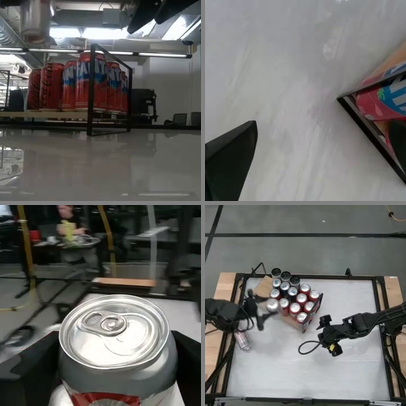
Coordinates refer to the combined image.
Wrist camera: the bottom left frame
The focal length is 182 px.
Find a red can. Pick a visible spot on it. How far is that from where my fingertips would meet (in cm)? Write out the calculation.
Where the fingertips would meet: at (109, 339), depth ≈ 11.0 cm
Red can: at (116, 344), depth ≈ 8.7 cm
Forward = object depth - fingertip depth = 8.7 - 11.0 = -2.3 cm
Right of the fingertips ≈ 0.1 cm
Down from the fingertips ≈ -0.1 cm
Total distance = sqrt(forward^2 + right^2 + down^2) = sqrt((-2.3)^2 + 0.1^2 + (-0.1)^2) = 2.3 cm
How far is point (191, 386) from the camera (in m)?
0.078
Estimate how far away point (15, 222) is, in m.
2.121
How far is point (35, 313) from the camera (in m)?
2.428
